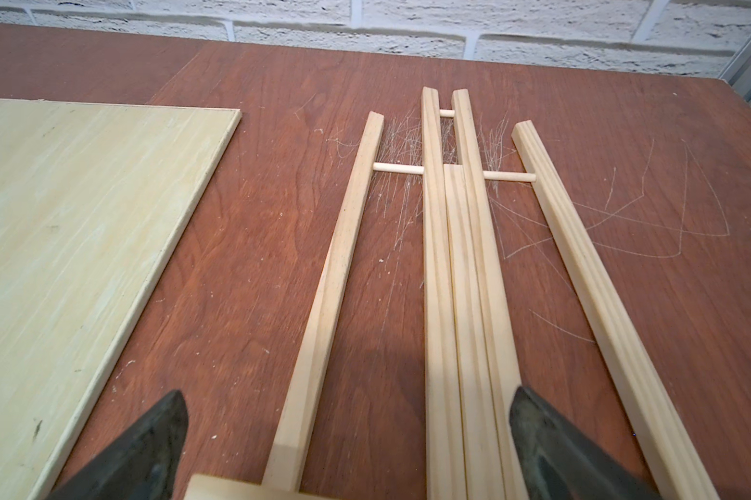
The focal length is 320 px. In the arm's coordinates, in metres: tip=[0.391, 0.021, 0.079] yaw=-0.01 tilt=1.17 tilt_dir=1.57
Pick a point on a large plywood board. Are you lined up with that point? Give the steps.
Large plywood board: pixel (53, 193)
Going straight down, the gripper lands at: (356, 448)
Gap right in the image ≈ -0.233 m
Gap up in the image ≈ 0.153 m
Image right, in the arm's axes = (cos(yaw), sin(yaw)) = (cos(-0.01), sin(-0.01)) = (1.000, -0.010)
Image up, in the arm's axes = (-sin(yaw), cos(yaw)) = (0.010, 1.000)
Move = gap right × image right + gap up × image up = -0.233 × (1.000, -0.010) + 0.153 × (0.010, 1.000) = (-0.231, 0.155) m
New position = tip + move = (0.391, 0.021) + (-0.231, 0.155) = (0.160, 0.176) m
Distance to move = √((-0.231)² + 0.155²) = 0.278 m
Lined up (within 0.02 m)? 0.278 ≥ 0.02, so no
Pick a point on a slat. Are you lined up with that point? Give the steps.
Slat: pixel (679, 471)
Going straight down, the gripper lands at: (356, 448)
Gap right in the image ≈ 0.132 m
Gap up in the image ≈ -0.008 m
Image right, in the arm's axes = (cos(yaw), sin(yaw)) = (cos(-0.01), sin(-0.01)) = (1.000, -0.010)
Image up, in the arm's axes = (-sin(yaw), cos(yaw)) = (0.010, 1.000)
Move = gap right × image right + gap up × image up = 0.132 × (1.000, -0.010) + (-0.008) × (0.010, 1.000) = (0.132, -0.009) m
New position = tip + move = (0.391, 0.021) + (0.132, -0.009) = (0.523, 0.012) m
Distance to move = √(0.132² + (-0.009)²) = 0.132 m
Lined up (within 0.02 m)? 0.132 ≥ 0.02, so no
